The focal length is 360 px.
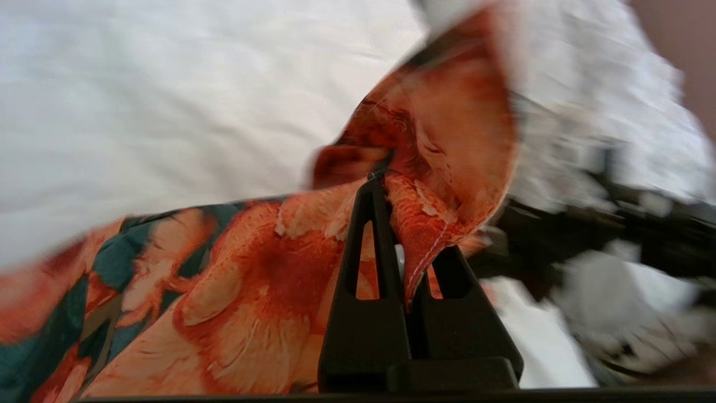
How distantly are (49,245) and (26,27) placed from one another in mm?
214

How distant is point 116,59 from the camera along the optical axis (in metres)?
0.365

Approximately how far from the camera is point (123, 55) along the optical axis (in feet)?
1.216

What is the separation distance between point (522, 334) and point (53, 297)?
0.541 meters

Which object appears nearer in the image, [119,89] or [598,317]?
[119,89]

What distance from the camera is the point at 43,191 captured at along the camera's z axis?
291mm

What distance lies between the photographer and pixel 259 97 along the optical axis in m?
0.436

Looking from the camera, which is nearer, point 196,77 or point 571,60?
point 196,77

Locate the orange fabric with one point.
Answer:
(425, 167)

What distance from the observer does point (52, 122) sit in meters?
0.315

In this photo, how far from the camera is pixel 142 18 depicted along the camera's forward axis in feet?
1.306

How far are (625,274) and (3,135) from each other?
1.120 metres

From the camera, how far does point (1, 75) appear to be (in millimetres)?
311

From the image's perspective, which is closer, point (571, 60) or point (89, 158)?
point (89, 158)

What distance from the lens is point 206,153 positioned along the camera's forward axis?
374 mm

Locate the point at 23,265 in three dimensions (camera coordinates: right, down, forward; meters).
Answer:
(-0.252, 0.046, 0.268)

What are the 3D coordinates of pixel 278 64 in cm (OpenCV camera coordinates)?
(-10.7, -18.2, 47.3)

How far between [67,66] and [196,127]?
122 mm
